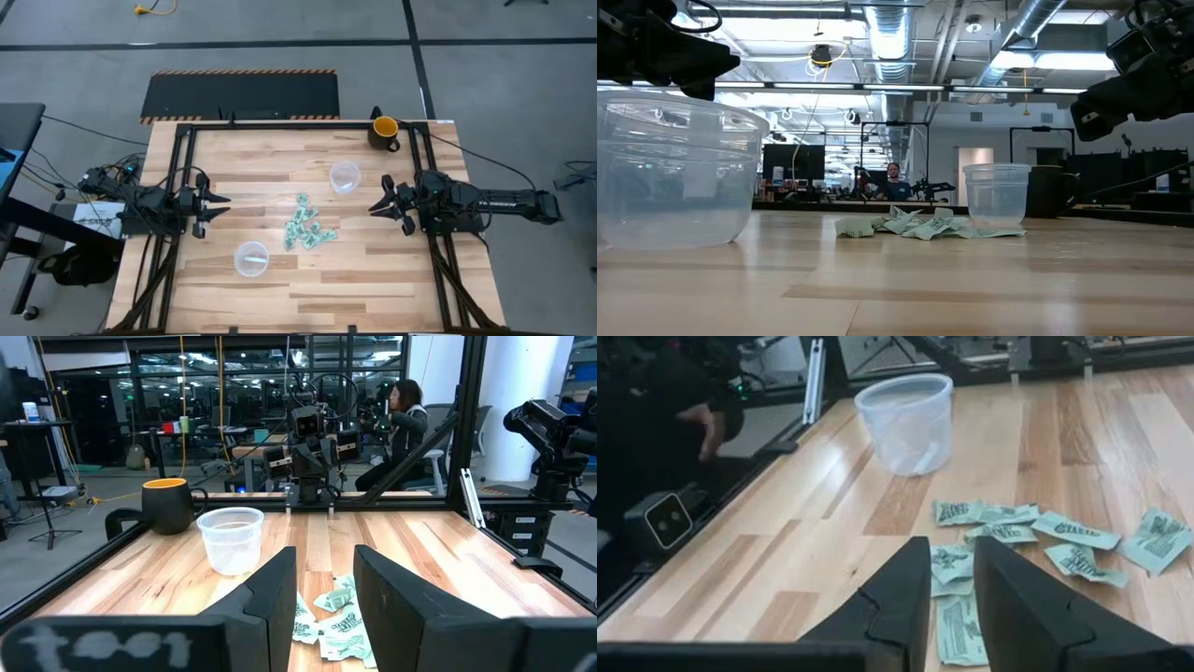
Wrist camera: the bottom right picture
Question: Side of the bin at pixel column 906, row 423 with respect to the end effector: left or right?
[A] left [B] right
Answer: A

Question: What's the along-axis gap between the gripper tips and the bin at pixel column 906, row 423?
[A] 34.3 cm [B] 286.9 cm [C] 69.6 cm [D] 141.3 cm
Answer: A

